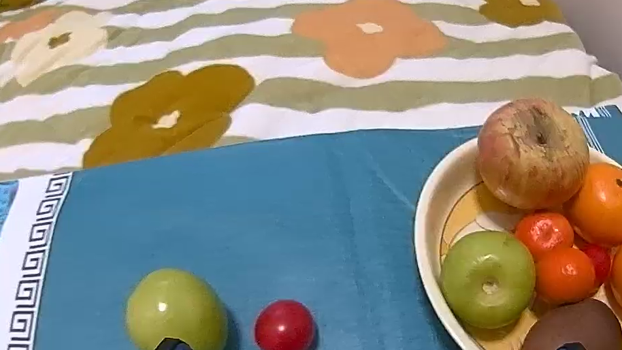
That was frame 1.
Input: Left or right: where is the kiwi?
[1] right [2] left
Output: 1
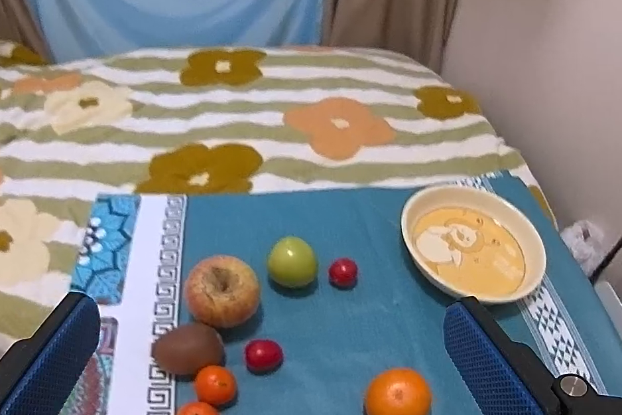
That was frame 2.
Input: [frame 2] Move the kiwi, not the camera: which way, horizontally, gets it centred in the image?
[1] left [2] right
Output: 2
